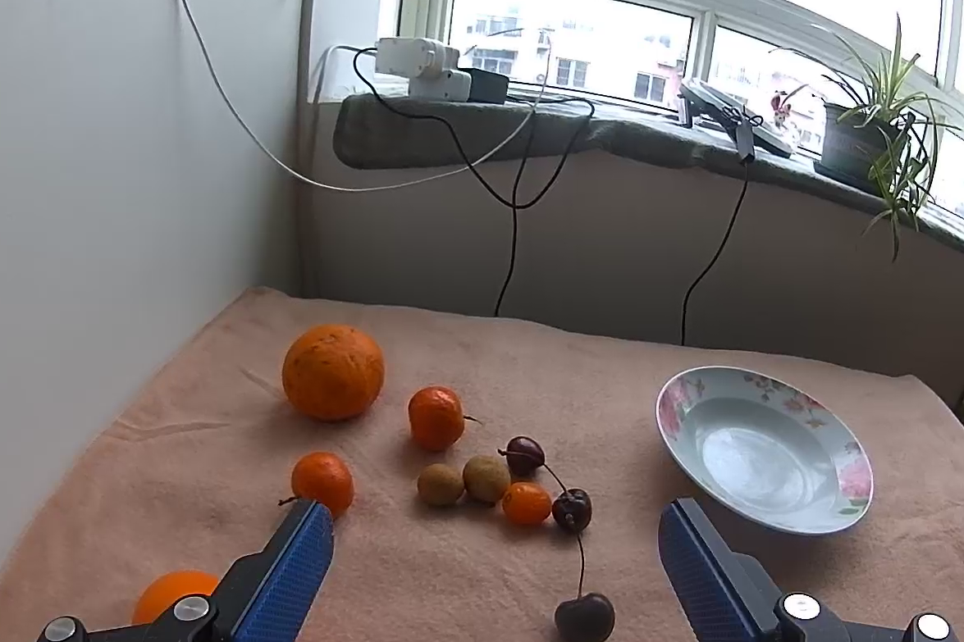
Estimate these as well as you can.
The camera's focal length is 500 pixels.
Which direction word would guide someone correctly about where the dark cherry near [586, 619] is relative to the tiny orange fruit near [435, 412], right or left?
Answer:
right
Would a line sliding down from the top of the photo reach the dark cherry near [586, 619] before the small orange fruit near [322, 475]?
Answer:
no
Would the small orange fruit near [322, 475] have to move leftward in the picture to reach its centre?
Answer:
no
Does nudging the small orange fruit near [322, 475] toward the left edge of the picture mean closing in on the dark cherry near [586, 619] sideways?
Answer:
no
